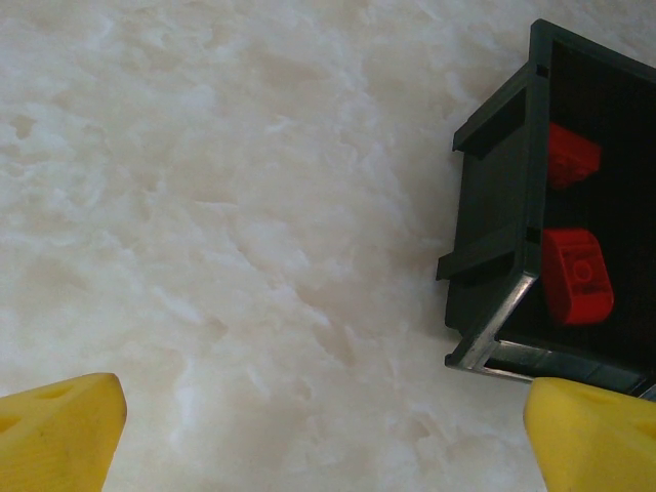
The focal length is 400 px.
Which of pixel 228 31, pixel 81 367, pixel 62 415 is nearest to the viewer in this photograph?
pixel 62 415

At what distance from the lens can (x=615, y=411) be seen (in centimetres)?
7.3

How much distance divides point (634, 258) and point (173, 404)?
0.273 metres

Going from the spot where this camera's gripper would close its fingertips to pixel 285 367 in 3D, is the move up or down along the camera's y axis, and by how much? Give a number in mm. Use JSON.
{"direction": "down", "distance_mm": 27}

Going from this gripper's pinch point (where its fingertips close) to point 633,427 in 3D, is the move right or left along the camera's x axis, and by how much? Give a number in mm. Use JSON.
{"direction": "right", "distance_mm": 53}

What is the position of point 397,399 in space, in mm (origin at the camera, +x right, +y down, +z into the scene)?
(41, 81, 218)

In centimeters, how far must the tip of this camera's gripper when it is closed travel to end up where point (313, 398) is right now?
12.2

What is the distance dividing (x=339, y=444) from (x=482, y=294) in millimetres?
105

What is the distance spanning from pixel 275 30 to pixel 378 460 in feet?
0.878

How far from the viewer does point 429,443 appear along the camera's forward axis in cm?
21.6

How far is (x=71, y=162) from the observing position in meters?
0.211

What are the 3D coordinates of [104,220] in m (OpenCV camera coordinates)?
(-0.112, -0.015, 0.207)

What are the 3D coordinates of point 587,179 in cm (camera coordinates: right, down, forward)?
(19.3, -5.0, 28.8)

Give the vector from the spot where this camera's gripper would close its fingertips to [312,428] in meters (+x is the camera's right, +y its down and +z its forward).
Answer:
(-0.005, 0.057, 0.110)

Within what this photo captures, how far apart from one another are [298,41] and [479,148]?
13.7 centimetres

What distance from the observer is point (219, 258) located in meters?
0.216

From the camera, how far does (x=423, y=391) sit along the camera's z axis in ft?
0.731

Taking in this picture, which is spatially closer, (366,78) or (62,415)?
(62,415)

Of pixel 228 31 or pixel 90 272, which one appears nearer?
pixel 90 272

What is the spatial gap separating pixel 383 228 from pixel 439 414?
0.361 ft

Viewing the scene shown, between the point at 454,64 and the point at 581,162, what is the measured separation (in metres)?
0.113

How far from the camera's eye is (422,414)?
219 millimetres

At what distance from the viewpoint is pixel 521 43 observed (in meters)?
0.318

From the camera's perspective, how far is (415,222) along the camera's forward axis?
250 millimetres

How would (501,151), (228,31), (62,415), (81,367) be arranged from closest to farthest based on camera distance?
1. (62,415)
2. (81,367)
3. (501,151)
4. (228,31)

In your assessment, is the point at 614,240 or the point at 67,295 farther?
the point at 614,240

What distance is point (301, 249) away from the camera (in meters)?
0.229
